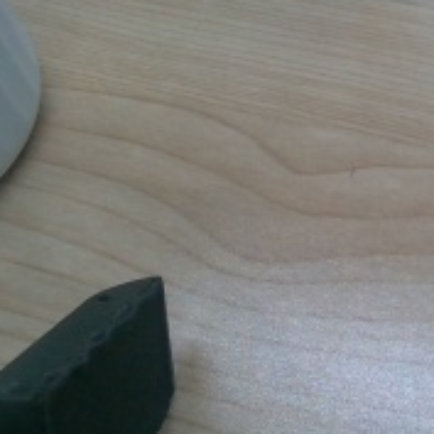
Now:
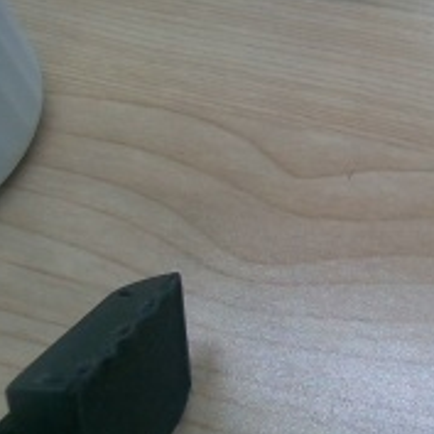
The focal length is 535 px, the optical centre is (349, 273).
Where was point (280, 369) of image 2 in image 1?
[282, 369]
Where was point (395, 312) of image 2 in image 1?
[399, 312]
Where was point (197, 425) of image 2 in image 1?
[196, 426]
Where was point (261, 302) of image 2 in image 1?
[262, 301]
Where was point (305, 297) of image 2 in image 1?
[307, 296]
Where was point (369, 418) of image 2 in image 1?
[371, 419]
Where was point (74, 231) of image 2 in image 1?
[73, 228]
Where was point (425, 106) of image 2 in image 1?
[429, 102]
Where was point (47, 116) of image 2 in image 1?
[45, 111]
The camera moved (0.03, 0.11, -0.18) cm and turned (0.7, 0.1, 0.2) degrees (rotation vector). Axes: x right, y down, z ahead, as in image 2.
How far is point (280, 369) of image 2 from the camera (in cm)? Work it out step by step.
In image 1: (282, 369)
Lens distortion: small
Corrected for the turn = (282, 369) rotated by (-0.7, -0.1, -0.2) degrees = (281, 376)
Parallax in y = 376 - 369 = 7 px, too small to triangulate
Depth by eye ~ 10.7 cm
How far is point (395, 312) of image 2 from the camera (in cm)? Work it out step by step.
In image 1: (399, 312)
Lens distortion: small
Corrected for the turn = (399, 312) rotated by (-0.7, -0.1, -0.2) degrees = (398, 318)
Parallax in y = 318 - 312 = 6 px, too small to triangulate
Depth by eye ~ 11.2 cm
